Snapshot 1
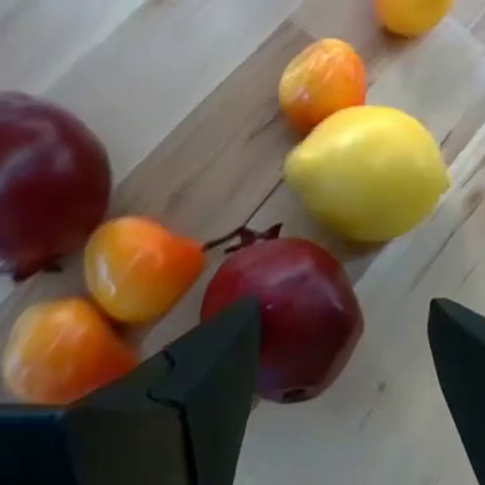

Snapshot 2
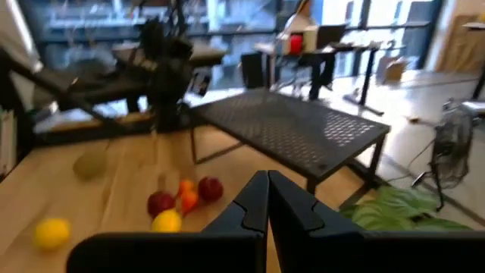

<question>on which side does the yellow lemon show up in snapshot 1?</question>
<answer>right</answer>
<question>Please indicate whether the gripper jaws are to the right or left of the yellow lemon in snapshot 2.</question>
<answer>right</answer>
